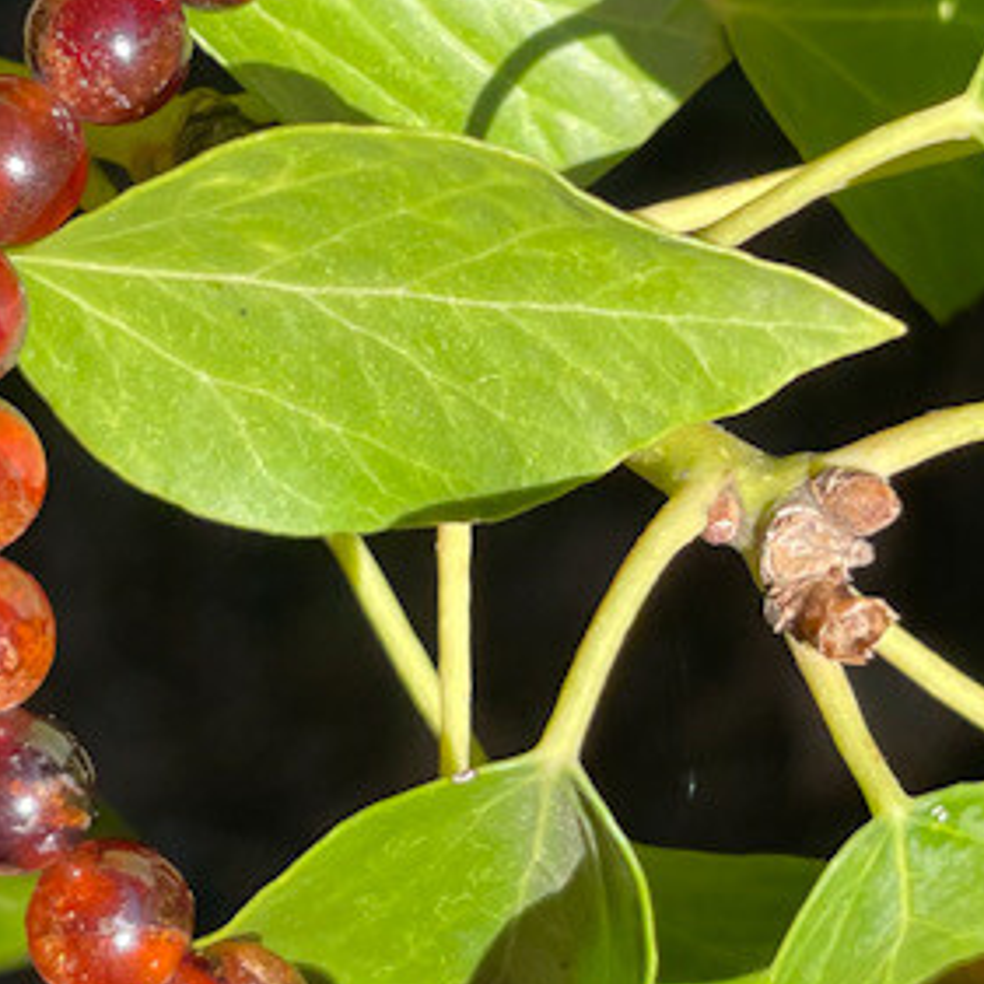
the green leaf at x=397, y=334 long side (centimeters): 3.0
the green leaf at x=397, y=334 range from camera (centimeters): 14.4
